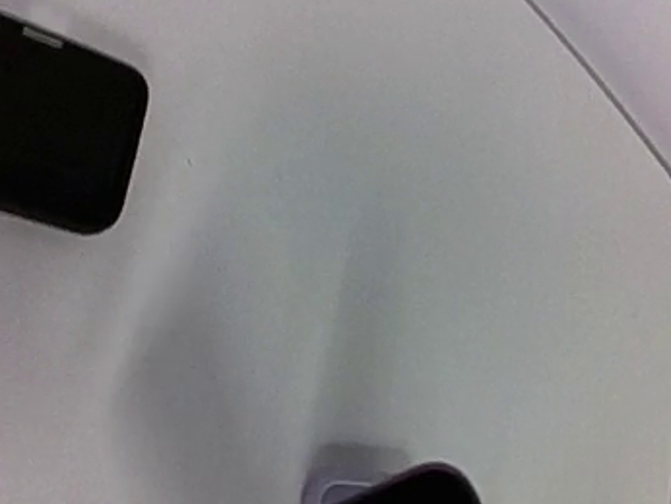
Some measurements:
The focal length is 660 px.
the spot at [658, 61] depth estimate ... 0.588 m.
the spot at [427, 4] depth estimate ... 0.432 m.
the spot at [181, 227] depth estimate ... 0.293 m.
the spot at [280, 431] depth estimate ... 0.308 m.
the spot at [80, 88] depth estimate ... 0.262 m.
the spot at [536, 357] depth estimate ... 0.451 m.
